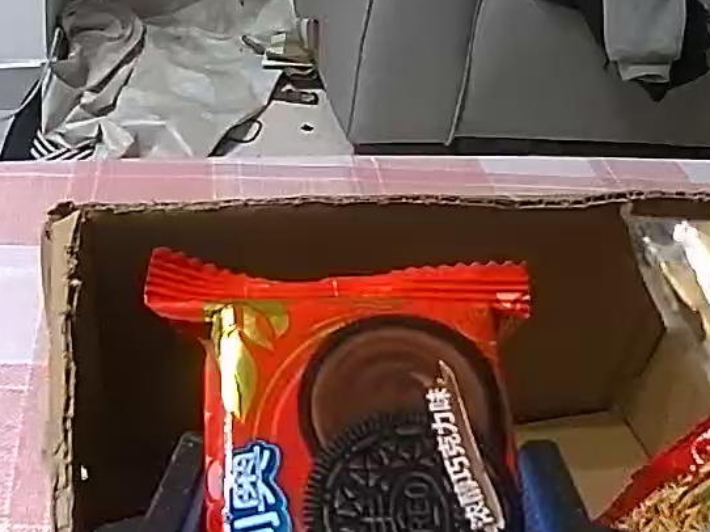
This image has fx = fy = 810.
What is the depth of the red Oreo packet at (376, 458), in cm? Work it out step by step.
Physical size ≈ 4.5 cm
Endpoints: (205, 461), (511, 457)
Size in pixels = √((511 - 205)² + (461 - 457)²) = 306 px
Depth = focal length · physical size / size in pixels = 810 · 4.5 / 306 = 11.9 cm
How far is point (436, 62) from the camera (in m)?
1.91
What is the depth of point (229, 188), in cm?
56.4
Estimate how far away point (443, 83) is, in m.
1.95
